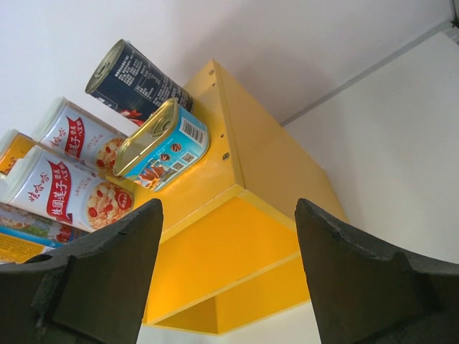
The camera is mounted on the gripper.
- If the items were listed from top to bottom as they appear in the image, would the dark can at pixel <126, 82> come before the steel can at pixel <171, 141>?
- Yes
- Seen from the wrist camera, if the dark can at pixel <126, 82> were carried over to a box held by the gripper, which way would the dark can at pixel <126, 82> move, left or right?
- Right
